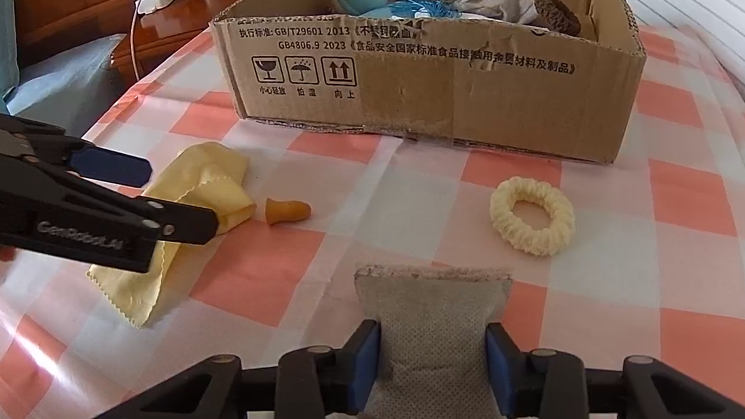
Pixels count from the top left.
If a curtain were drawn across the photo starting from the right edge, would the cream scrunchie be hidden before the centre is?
Yes

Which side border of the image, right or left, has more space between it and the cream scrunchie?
Left

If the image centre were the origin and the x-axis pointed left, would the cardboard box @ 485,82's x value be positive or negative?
Negative

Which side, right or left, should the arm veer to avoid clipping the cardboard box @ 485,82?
Left

